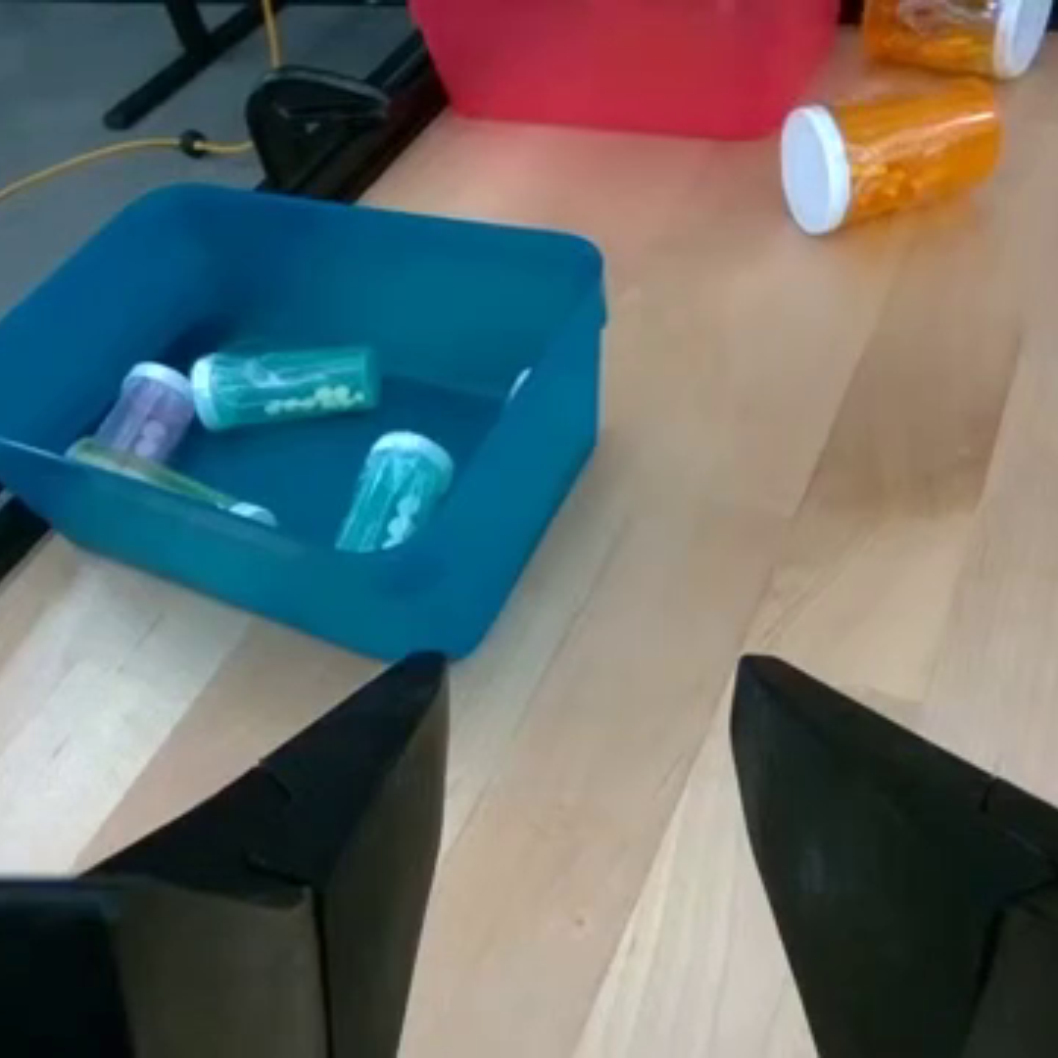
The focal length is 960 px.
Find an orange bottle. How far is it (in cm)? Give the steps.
Pixel: (894, 151)
Edges: (782, 175), (999, 138)
Size in pixels = √((999 − 782)² + (175 − 138)²) = 220 px
True size ≈ 7.9 cm
Depth = focal length × true size / size in pixels = 960 × 7.9 / 220 = 34.5 cm
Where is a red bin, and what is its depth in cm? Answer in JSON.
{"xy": [692, 69], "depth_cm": 39.7}
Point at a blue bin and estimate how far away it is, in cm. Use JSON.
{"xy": [221, 268], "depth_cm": 36.0}
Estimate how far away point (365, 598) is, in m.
0.241
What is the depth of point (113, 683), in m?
0.295
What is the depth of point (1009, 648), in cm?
24.8
